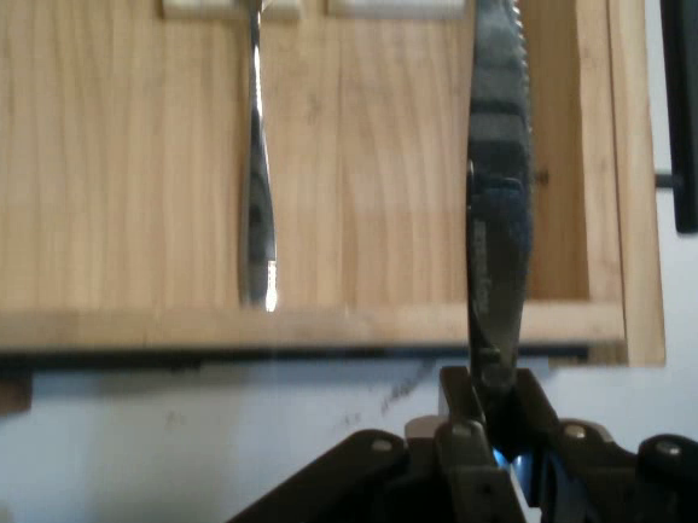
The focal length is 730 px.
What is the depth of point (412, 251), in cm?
40.3
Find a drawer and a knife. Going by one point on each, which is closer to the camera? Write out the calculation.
Drawer: at (126, 169), depth ~ 39.8 cm
Knife: at (498, 218), depth ~ 17.0 cm
Depths: 17.0 < 39.8
Answer: knife
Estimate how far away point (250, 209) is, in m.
0.396
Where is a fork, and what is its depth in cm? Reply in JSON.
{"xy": [259, 182], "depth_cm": 39.8}
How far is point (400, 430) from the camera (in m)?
0.405
